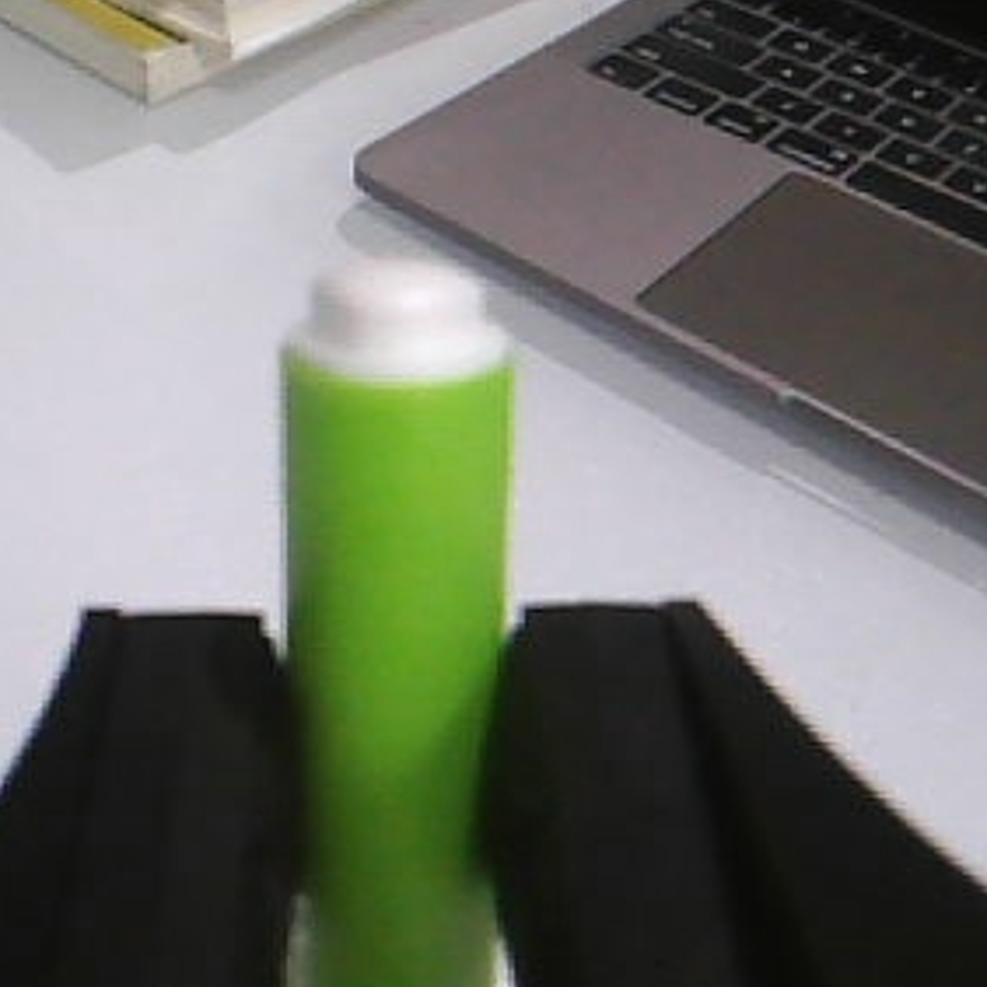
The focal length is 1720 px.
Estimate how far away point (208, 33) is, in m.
0.457
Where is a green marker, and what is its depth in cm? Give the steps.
Pixel: (400, 372)
Endpoints: (299, 705), (488, 705)
Apparent size = 488 - 299 = 189 px
True size ≈ 1.2 cm
Distance from the camera = focal length * true size / apparent size = 1720 * 1.2 / 189 = 10.9 cm
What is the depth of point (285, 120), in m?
0.466
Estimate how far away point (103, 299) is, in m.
0.393
